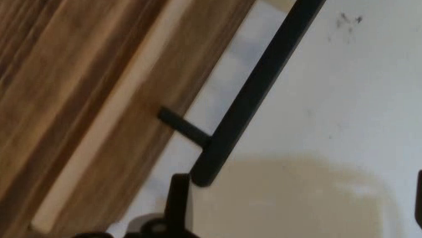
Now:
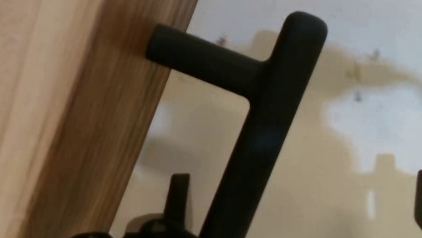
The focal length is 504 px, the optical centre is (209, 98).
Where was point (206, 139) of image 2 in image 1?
[339, 75]
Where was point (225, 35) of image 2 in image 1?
[361, 14]
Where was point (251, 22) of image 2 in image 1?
[379, 8]
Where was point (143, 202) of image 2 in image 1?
[291, 108]
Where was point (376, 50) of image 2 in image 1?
out of view
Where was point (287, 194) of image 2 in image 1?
[387, 115]
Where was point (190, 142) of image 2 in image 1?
[328, 76]
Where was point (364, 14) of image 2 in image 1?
out of view
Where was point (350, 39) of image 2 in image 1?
out of view
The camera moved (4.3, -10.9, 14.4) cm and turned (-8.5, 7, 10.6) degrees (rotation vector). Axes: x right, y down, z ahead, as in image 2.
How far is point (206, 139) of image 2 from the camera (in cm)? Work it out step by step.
Match in image 1: (339, 75)
Lens distortion: small
Corrected for the turn = (339, 75) rotated by (8.5, -7, -10.6) degrees = (264, -17)
Disparity in y = -17 - 139 = -156 px
Pixels from centre = -17 - 98 = -115 px
Depth = (focal length * move down - pixels from centre * move ahead) / disparity = (504 * (-10.9) - (-115) * 14.4) / (-156) = (-5493.6 - (-1656)) / (-156) = -3837.6 / (-156) = 24.6 cm
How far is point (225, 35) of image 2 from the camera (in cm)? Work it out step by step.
Match in image 1: (361, 14)
Lens distortion: small
Corrected for the turn = (361, 14) rotated by (8.5, -7, -10.6) degrees = (276, -83)
Disparity in y = -83 - 35 = -118 px
Pixels from centre = -83 - 98 = -181 px
Depth = (focal length * move down - pixels from centre * move ahead) / disparity = (504 * (-10.9) - (-181) * 14.4) / (-118) = (-5493.6 - (-2606.4)) / (-118) = -2887.2 / (-118) = 24.5 cm
